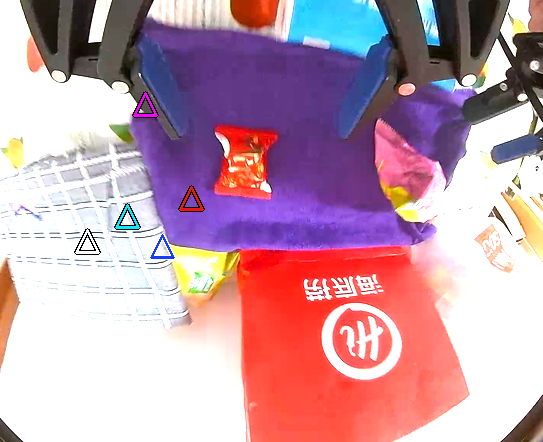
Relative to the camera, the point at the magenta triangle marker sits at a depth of 7 cm.
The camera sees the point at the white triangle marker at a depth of 22 cm.
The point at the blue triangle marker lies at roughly 23 cm from the camera.
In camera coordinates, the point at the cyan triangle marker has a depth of 21 cm.
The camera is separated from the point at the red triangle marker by 23 cm.
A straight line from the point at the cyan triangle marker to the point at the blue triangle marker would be 5 cm long.
